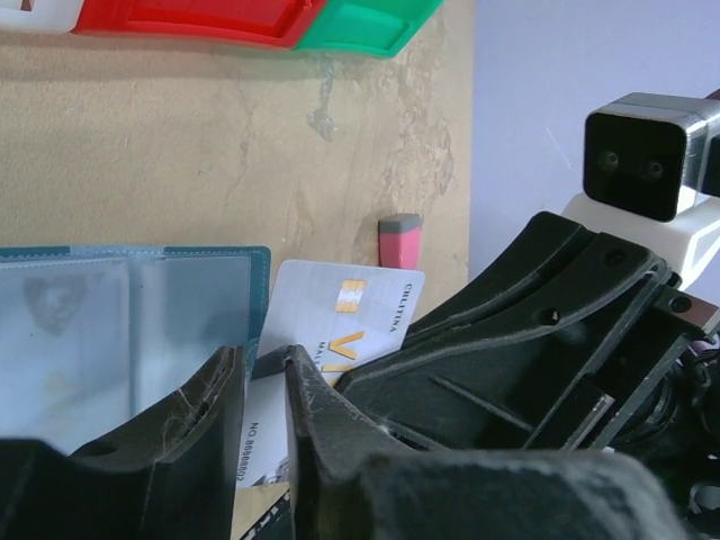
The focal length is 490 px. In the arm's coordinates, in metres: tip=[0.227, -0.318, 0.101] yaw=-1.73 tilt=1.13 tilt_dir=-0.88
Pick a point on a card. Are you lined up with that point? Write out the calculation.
Card: at (342, 306)
Spot straight below the gripper: (263, 356)
Gap right in the image ≈ 0.013 m
Gap up in the image ≈ 0.016 m
Image right, in the arm's axes = (cos(yaw), sin(yaw)) = (cos(-1.73), sin(-1.73)) = (-0.159, -0.987)
Image up, in the arm's axes = (-sin(yaw), cos(yaw)) = (0.987, -0.159)
Move = gap right × image right + gap up × image up = 0.013 × (-0.159, -0.987) + 0.016 × (0.987, -0.159) = (0.014, -0.015) m
Goal = tip + move = (0.227, -0.318) + (0.014, -0.015) = (0.241, -0.333) m
Length of the move = √(0.014² + (-0.015)²) = 0.021 m
Lined up (within 0.02 m)? 0.021 ≥ 0.02, so no
